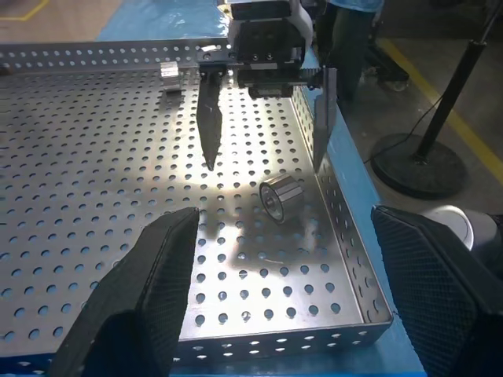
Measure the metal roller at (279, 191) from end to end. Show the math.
Physical size ≈ 3.4 cm
Opposite edges: (272, 178), (293, 216)
Size in the image = √((293 - 272)² + (216 - 178)²) = 43 px
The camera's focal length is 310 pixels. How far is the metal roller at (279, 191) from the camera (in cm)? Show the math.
Distance = focal length · physical size / size in the image = 310 · 3.4 / 43 = 24.5 cm
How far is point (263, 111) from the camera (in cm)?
36.1
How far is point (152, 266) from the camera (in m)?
0.068
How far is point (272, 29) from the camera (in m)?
0.193
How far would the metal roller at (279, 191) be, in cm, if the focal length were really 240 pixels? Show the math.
Distance = focal length · physical size / size in the image = 240 · 3.4 / 43 = 19.0 cm
